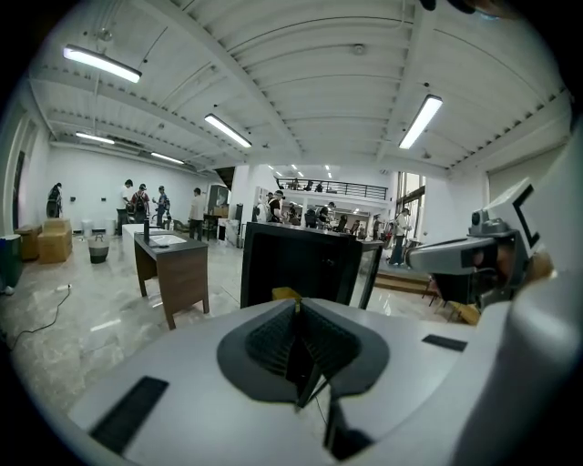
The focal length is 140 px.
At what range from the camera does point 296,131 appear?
8.280 ft

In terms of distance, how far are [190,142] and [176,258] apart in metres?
4.038

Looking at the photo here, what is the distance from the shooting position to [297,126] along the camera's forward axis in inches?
92.87

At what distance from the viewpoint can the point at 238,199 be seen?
4.461m

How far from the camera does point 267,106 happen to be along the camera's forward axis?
1.695m

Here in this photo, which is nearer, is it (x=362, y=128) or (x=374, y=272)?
(x=374, y=272)

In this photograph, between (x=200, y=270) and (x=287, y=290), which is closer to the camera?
(x=287, y=290)

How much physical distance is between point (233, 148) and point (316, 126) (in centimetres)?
257.6

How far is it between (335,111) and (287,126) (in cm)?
103.9

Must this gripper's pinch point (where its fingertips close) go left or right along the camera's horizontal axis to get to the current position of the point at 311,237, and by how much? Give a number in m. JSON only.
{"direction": "right", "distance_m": 0.054}

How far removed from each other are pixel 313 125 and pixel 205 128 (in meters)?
2.489

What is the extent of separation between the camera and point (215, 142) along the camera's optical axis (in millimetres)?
2923

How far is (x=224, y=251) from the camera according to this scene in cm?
332.7

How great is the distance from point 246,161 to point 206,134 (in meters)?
1.561

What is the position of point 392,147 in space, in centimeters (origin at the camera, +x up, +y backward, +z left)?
(183.2, -232.6, -213.8)

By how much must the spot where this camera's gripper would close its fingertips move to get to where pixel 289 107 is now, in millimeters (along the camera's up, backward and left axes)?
(2129, -1718, 77)

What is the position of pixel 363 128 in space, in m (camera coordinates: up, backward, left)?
(1.914, -2.021, -1.300)

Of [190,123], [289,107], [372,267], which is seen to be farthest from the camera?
[190,123]

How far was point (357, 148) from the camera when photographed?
109.73 inches

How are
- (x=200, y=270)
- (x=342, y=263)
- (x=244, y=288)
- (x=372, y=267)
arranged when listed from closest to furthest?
1. (x=342, y=263)
2. (x=244, y=288)
3. (x=372, y=267)
4. (x=200, y=270)

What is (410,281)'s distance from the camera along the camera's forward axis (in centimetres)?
241.3

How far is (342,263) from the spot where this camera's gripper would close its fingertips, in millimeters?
350

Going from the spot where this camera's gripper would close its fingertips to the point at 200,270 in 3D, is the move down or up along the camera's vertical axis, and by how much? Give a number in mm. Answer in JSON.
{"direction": "down", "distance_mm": 298}

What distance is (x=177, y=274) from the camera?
0.865 m

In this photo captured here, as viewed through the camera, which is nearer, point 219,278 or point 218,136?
point 219,278

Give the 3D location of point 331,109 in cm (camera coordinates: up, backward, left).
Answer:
(197.3, -173.4, -60.5)

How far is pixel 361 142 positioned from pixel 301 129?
1.322 metres
